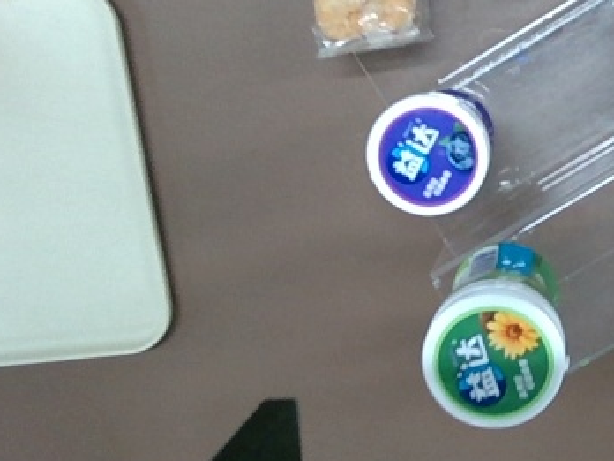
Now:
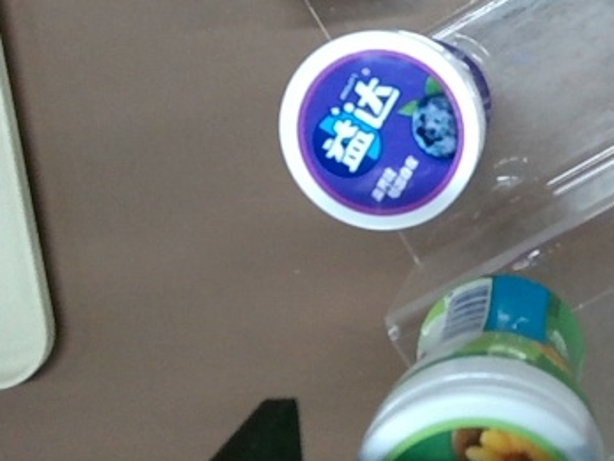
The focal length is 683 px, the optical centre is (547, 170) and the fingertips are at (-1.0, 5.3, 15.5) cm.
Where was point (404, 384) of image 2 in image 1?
[451, 296]
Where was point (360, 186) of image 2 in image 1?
[416, 189]
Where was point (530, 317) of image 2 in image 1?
[523, 263]
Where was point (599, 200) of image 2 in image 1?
[565, 193]
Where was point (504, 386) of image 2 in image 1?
[505, 290]
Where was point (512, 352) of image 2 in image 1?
[511, 278]
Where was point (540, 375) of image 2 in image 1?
[526, 287]
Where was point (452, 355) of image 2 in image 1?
[476, 280]
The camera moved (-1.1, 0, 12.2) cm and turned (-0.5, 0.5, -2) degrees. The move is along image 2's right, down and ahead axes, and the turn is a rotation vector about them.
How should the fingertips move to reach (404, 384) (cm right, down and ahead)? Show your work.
Match in image 1: (451, 296)
Lens distortion: small
Corrected for the turn = (451, 296) rotated by (0.5, -0.5, 2) degrees = (441, 286)
Parallax in y = 286 - 384 = -98 px
Pixels from centre = 286 - 170 = 116 px
Depth = (focal length * move down - pixels from centre * move ahead) / parallax = (683 * 0 - 116 * 12.2) / (-98) = (0 - 1415.2) / (-98) = -1415.2 / (-98) = 14.4 cm
Right of the camera = (x - centre x) * depth / focal length = (404 - 547) * 14.4 / 683 = -3.0 cm
Down from the camera = (y - centre y) * depth / focal length = (384 - 170) * 14.4 / 683 = 4.5 cm
From the fingertips = (right, down, depth) - fingertips = (-3.0, 4.5, 14.4) - (-1.0, 5.3, 15.5) = (-2.0, -0.8, -1.1) cm
Between the fingers? maybe
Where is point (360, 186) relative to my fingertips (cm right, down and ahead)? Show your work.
Match in image 1: (416, 189)
Lens distortion: small
Corrected for the turn = (416, 189) rotated by (0.5, -0.5, 2) degrees = (409, 178)
Parallax in x = 409 - 360 = 49 px
Pixels from centre = 409 - 547 = -138 px
Depth = (focal length * move right - pixels from centre * move ahead) / parallax = (683 * (-1.1) - (-138) * 12.2) / 49 = (-751.3 - (-1683.6)) / 49 = 932.3 / 49 = 19.0 cm
Right of the camera = (x - centre x) * depth / focal length = (360 - 547) * 19.0 / 683 = -5.2 cm
Down from the camera = (y - centre y) * depth / focal length = (186 - 170) * 19.0 / 683 = 0.4 cm
From the fingertips = (right, down, depth) - fingertips = (-5.2, 0.4, 19.0) - (-1.0, 5.3, 15.5) = (-4.2, -4.9, 3.5) cm
Between the fingers? no
